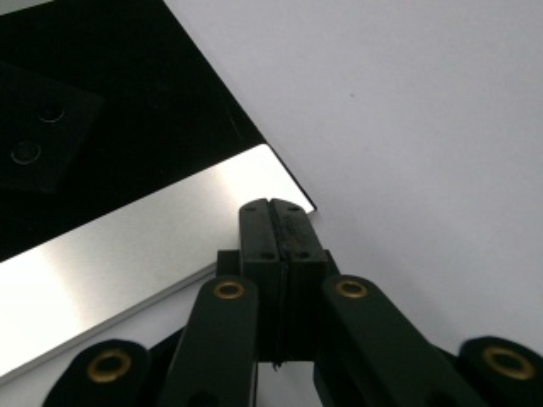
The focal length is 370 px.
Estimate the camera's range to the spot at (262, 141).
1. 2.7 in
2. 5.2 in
2
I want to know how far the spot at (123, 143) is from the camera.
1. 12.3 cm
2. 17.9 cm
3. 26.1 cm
1
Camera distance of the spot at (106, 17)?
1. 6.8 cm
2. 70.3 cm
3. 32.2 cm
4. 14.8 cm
4
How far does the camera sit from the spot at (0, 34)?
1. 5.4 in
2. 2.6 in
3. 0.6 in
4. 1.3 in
1
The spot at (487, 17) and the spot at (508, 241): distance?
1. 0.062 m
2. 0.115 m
2
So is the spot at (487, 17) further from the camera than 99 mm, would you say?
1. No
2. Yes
2
